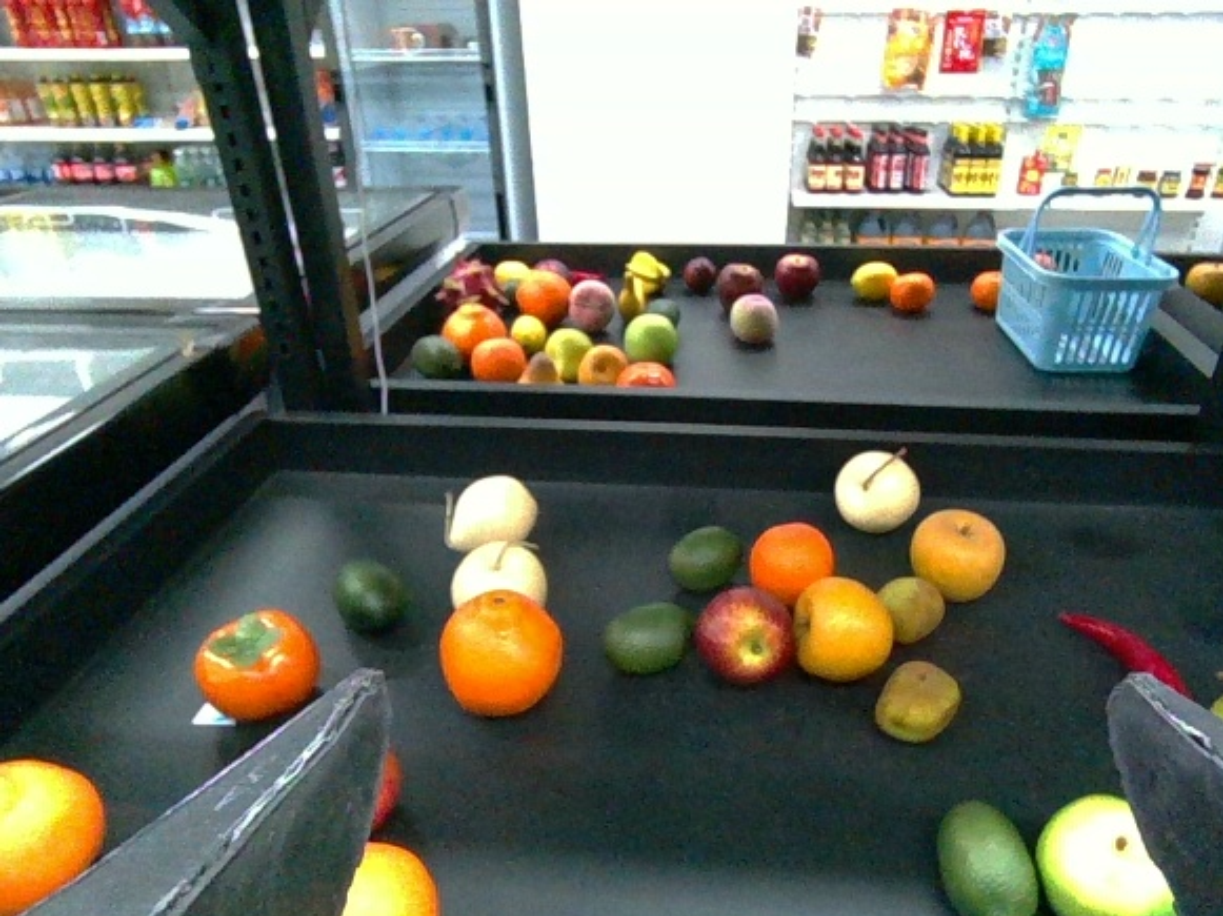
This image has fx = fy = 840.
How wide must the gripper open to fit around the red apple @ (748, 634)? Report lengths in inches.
~3.2 in.
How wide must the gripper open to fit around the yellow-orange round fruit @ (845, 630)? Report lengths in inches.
~3.3 in.
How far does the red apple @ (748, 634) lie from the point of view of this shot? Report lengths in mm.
~689 mm.
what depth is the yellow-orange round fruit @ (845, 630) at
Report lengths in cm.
~69.2 cm.
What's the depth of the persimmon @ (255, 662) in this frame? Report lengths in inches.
~25.4 in.
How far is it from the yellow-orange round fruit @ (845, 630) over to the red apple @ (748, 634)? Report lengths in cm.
~8.0 cm.
